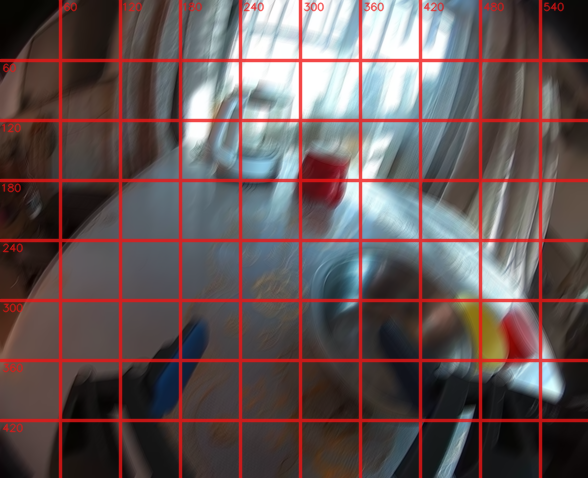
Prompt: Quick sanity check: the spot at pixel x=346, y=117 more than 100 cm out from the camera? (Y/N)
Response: N

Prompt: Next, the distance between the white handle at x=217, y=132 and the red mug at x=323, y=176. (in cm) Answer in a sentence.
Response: The distance of the white handle at x=217, y=132 from the red mug at x=323, y=176 is about 19.0 cm.

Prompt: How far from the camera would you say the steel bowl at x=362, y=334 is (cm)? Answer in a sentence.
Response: Measured from the camera, the steel bowl at x=362, y=334 is 20.9 cm away.

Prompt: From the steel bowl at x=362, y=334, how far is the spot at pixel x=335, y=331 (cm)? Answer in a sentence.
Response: The steel bowl at x=362, y=334 and the spot at pixel x=335, y=331 are 3.0 cm apart.

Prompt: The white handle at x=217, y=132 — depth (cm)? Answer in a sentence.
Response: The image puts the white handle at x=217, y=132 at a depth of 29.7 cm.

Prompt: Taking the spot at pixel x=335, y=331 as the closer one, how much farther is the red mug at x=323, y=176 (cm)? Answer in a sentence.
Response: The offset in depth of the red mug at x=323, y=176 relative to the spot at pixel x=335, y=331 is 15.9 cm.

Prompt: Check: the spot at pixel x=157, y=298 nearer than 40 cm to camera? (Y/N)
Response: Y

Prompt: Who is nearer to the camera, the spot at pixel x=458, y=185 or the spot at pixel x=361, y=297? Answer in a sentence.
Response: Looking at the spot at pixel x=458, y=185 and the spot at pixel x=361, y=297, what sits nearer the lens is the spot at pixel x=361, y=297.

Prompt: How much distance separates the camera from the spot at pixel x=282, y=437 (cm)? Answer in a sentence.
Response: The camera is separated from the spot at pixel x=282, y=437 by 12.3 cm.

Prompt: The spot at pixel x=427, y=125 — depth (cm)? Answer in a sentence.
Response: The spot at pixel x=427, y=125 is at a depth of 73.0 cm.

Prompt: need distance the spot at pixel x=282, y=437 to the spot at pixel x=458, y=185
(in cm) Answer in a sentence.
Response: The estimated distance from the spot at pixel x=458, y=185 to the spot at pixel x=282, y=437 is 104.6 cm.

